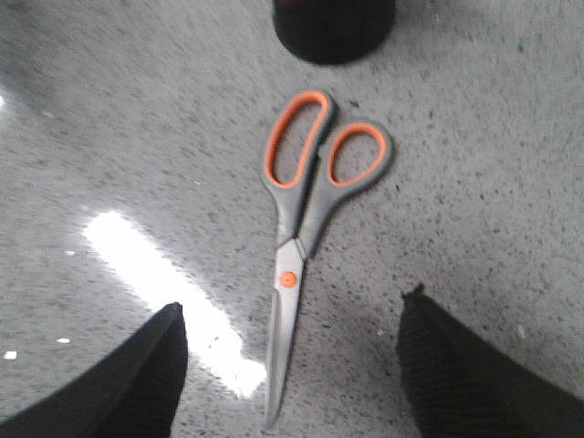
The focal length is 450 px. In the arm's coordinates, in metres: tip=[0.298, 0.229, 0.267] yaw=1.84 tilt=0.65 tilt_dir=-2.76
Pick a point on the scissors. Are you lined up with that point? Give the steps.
Scissors: pixel (306, 229)
Where the gripper would land if lowered straight down: (319, 335)
Gap right in the image ≈ -0.004 m
Gap up in the image ≈ 0.060 m
Image right, in the arm's axes = (cos(yaw), sin(yaw)) = (cos(1.84), sin(1.84)) = (-0.266, 0.964)
Image up, in the arm's axes = (-sin(yaw), cos(yaw)) = (-0.964, -0.266)
Move = gap right · image right + gap up · image up = -0.004 · (-0.266, 0.964) + 0.060 · (-0.964, -0.266) = (-0.057, -0.020) m
Goal = tip + move = (0.298, 0.229) + (-0.057, -0.020) = (0.241, 0.209) m
Distance to move = √((-0.057)² + (-0.020)²) = 0.060 m
Lined up (within 0.02 m)? 0.060 ≥ 0.02, so no
